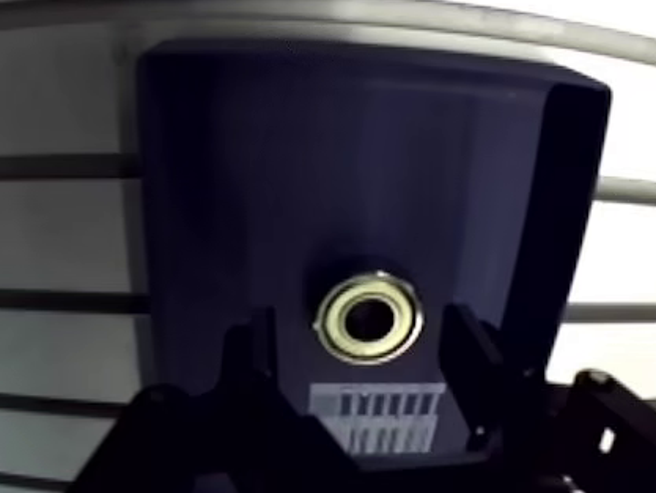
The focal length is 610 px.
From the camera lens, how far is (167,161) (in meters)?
0.171

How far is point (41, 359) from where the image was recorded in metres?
0.206

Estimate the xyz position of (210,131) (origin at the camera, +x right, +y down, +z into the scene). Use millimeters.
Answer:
(-34, -33, 171)

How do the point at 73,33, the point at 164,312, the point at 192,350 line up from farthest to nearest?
the point at 192,350, the point at 164,312, the point at 73,33

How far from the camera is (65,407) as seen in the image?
222 mm

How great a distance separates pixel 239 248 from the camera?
187 mm

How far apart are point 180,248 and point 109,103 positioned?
50 millimetres

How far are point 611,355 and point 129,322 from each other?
19.0 cm

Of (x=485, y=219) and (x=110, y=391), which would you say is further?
(x=110, y=391)

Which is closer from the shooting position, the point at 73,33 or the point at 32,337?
the point at 73,33

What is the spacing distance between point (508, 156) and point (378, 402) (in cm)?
10.0

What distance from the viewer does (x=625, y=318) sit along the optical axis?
22.4cm

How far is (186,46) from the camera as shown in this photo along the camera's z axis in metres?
0.148

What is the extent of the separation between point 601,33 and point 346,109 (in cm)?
9.1

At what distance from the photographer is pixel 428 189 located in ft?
0.604

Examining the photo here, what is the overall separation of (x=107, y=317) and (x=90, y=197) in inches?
1.78

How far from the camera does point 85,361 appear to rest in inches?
8.19

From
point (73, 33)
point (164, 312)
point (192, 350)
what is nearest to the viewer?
point (73, 33)

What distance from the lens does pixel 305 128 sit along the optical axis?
0.173m

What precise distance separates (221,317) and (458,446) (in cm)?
11.2

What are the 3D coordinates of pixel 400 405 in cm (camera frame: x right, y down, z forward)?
(2.8, 5.9, 22.0)

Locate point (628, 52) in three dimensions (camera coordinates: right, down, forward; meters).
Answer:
(0.103, -0.065, 0.179)

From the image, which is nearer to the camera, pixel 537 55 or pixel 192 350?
pixel 537 55
